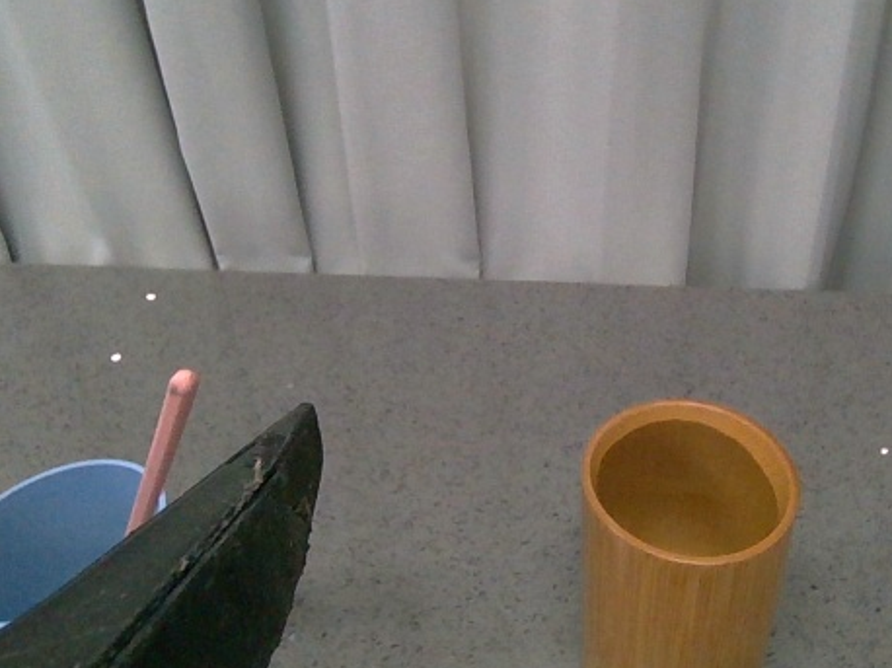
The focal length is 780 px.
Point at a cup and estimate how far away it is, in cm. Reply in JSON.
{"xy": [690, 485], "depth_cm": 34.7}
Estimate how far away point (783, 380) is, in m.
0.538
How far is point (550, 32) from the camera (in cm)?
55.0
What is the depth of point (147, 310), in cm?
60.2
